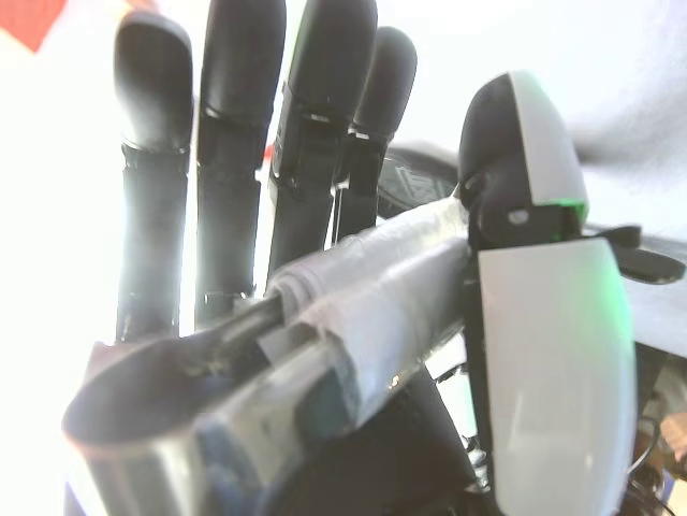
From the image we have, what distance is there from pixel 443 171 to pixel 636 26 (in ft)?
0.485

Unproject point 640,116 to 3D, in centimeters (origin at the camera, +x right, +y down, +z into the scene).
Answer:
(13.5, -7.3, 14.7)

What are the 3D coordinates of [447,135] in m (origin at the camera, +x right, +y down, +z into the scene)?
(0.068, -0.094, 0.227)

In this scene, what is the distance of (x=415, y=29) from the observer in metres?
0.154

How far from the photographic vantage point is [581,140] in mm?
179

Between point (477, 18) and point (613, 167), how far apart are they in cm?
11.9

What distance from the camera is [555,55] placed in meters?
0.137

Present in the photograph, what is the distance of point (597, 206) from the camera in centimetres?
23.2

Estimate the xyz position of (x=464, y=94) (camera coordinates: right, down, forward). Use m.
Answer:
(0.065, -0.100, 0.183)

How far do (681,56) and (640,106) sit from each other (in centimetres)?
3.0

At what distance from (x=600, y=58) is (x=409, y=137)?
0.131 m

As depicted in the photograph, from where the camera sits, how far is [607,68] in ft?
0.434

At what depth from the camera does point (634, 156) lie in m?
0.172

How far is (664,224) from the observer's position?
0.218m

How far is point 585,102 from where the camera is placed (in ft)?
0.505

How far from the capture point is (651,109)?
141 millimetres
